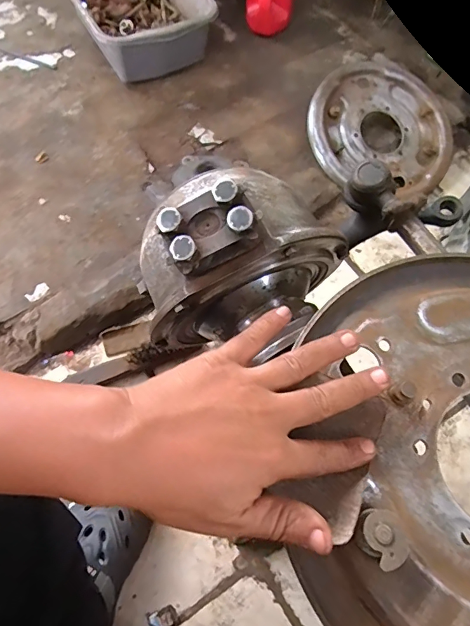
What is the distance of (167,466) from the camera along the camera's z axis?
0.685 ft

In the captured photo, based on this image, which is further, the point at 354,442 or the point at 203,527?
the point at 354,442

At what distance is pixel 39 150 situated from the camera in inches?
32.43

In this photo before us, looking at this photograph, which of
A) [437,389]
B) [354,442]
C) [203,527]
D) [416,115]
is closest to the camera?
[203,527]

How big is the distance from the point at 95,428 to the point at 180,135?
0.774 meters

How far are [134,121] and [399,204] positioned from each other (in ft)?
2.136

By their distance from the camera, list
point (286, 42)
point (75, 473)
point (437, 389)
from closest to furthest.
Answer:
point (75, 473), point (437, 389), point (286, 42)

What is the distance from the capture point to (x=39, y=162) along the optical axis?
811 millimetres

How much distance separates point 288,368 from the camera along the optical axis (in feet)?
0.869

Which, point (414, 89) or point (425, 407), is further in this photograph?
point (414, 89)

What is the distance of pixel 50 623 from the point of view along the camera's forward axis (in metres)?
0.386

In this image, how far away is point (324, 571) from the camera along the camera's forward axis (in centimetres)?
26.5

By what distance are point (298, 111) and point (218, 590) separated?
2.818 feet

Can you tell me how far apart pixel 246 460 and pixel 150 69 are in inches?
34.23

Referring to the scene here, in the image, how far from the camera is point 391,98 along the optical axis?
838mm

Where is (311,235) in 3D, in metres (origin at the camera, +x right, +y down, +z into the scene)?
(0.058, -0.059, 0.330)

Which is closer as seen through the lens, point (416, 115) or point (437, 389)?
point (437, 389)

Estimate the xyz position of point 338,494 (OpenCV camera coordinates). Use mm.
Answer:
(64, 112, 267)

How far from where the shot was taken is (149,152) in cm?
84.6

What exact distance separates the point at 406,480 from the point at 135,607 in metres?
0.435

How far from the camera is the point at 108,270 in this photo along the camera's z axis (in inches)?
28.46

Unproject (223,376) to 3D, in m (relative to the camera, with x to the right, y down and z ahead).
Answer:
(-0.007, 0.036, 0.247)

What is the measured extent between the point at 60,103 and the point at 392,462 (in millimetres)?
902
